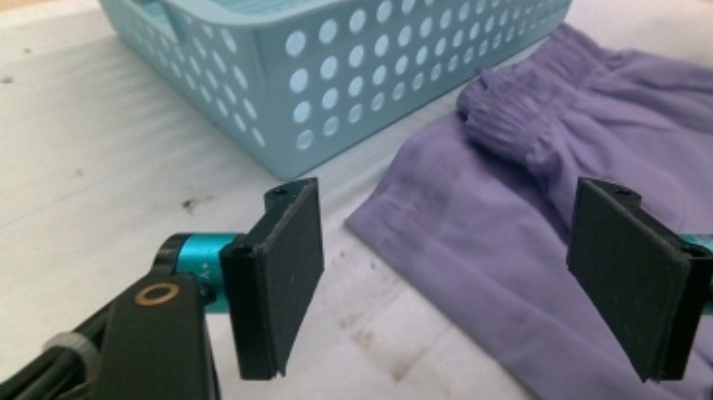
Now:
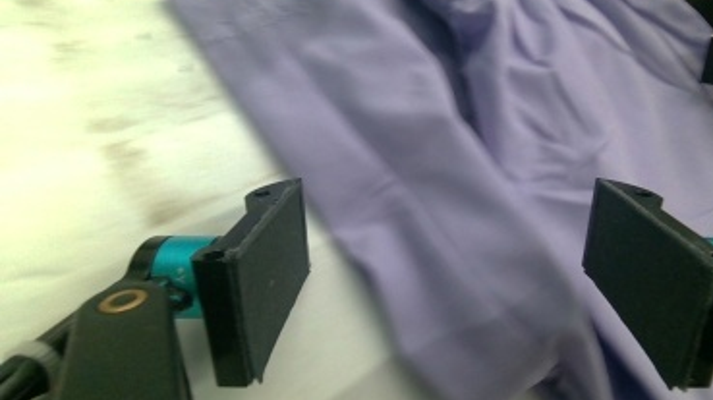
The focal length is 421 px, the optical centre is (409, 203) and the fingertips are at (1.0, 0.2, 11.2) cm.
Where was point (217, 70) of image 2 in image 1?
[389, 263]
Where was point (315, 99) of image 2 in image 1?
[459, 262]
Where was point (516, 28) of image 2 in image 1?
[576, 154]
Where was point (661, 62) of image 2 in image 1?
[708, 120]
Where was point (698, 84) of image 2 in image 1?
out of view
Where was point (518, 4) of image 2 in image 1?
[571, 135]
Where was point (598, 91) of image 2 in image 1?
[659, 177]
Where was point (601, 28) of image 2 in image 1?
[640, 121]
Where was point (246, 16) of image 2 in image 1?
[396, 218]
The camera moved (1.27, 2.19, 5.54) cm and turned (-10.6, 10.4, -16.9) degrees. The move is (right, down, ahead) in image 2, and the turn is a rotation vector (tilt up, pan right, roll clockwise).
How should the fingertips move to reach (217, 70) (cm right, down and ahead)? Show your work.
Match in image 1: (389, 263)
Lens distortion: small
Without the rotation = (389, 263) rotated by (10.6, -10.4, 16.9) degrees = (307, 166)
Disparity in y = 166 − 70 = 96 px
Pixels from centre = 166 − 203 = -37 px
Depth = (focal length × move down − pixels from centre × move ahead) / disparity = (421 × 2.19 − (-37) × 5.54) / 96 = (921.99 − (-204.98)) / 96 = 1126.97 / 96 = 11.7 cm
Right of the camera = (x − centre x) × depth / focal length = (217 − 409) × 11.7 / 421 = -5.3 cm
Down from the camera = (y − centre y) × depth / focal length = (70 − 203) × 11.7 / 421 = -3.7 cm
Offset = (right, down, depth) − fingertips = (-5.3, -3.7, 11.7) − (1.0, 0.2, 11.2) = (-6.3, -3.9, 0.5) cm
Would closing now pinch that exact spot? no
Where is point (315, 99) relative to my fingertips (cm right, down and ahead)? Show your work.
Match in image 1: (459, 262)
Lens distortion: small
Without the rotation = (459, 262) rotated by (10.6, -10.4, 16.9) degrees = (375, 185)
Disparity in y = 185 − 99 = 86 px
Pixels from centre = 185 − 203 = -18 px
Depth = (focal length × move down − pixels from centre × move ahead) / disparity = (421 × 2.19 − (-18) × 5.54) / 86 = (921.99 − (-99.72)) / 86 = 1021.71 / 86 = 11.9 cm
Right of the camera = (x − centre x) × depth / focal length = (315 − 409) × 11.9 / 421 = -2.7 cm
Down from the camera = (y − centre y) × depth / focal length = (99 − 203) × 11.9 / 421 = -2.9 cm
Offset = (right, down, depth) − fingertips = (-2.7, -2.9, 11.9) − (1.0, 0.2, 11.2) = (-3.7, -3.1, 0.7) cm
Would closing now pinch that exact spot? no
